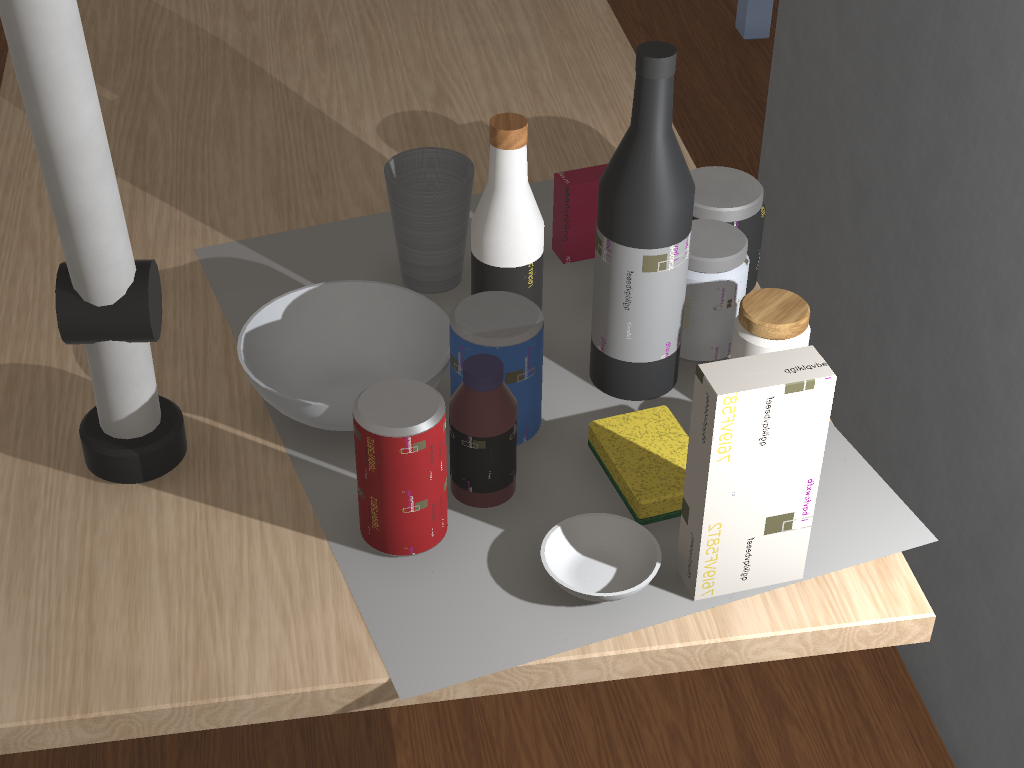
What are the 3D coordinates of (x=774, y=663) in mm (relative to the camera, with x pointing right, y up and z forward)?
(352, -374, 2096)

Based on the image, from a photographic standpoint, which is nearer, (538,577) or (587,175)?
(538,577)

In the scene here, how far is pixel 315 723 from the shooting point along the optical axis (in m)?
2.005

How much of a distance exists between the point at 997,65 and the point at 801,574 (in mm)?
779

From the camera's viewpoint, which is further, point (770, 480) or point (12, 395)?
point (12, 395)

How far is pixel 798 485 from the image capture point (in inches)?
42.76

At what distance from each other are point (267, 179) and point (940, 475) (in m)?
0.899

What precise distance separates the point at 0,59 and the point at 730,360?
2.901 metres

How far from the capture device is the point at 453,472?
1201 millimetres

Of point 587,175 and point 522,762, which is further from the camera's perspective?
point 522,762

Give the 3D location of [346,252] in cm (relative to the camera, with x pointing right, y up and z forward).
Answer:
(-15.8, 12.6, 149.6)

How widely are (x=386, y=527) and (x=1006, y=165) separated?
2.906 feet

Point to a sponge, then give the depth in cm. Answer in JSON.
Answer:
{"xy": [643, 461], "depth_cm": 121.4}

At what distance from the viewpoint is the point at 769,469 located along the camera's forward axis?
1068mm

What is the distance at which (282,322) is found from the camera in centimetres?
133.0

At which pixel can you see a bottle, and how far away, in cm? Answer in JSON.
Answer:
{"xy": [483, 435], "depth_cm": 116.2}

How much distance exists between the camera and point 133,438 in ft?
3.981

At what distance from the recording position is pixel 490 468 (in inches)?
46.54

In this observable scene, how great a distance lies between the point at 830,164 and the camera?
2.199m
